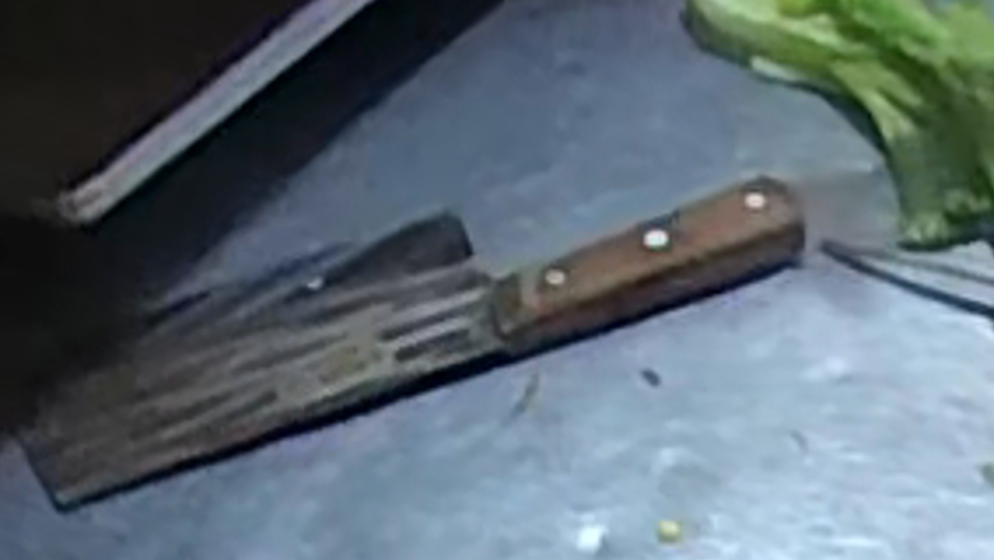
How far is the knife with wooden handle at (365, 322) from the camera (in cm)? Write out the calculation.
Edges: (20, 445), (789, 184)
Physical size ≈ 29.8 cm
Apparent size = sqrt((789 - 20)^2 + (445 - 184)^2) = 812 px
Focal length ≈ 1970 px
Distance = focal length * physical size / apparent size = 1970 * 29.8 / 812 = 72.3 cm
